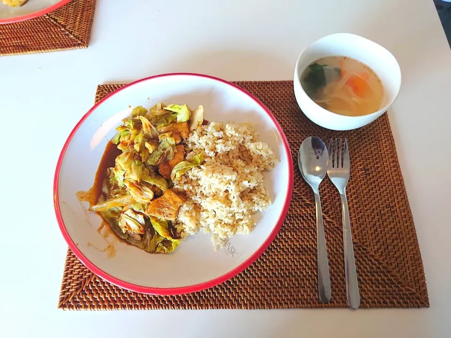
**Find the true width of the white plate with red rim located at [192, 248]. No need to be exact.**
26 centimeters

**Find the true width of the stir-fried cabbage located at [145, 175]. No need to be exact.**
9 centimeters

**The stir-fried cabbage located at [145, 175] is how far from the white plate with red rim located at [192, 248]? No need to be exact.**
10 centimeters

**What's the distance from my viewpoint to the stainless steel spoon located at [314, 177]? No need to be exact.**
42 centimeters

